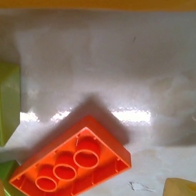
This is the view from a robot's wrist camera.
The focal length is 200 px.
How far to the side of the end effector does the orange brick at column 71, row 169 lie? Answer in a sentence. The lateral offset of the orange brick at column 71, row 169 from the gripper fingertips is 0.6 cm to the left.
Could you estimate how far the orange brick at column 71, row 169 is from the camera? Answer in a sentence. From the viewpoint of this photo, the orange brick at column 71, row 169 is 11.1 cm away.
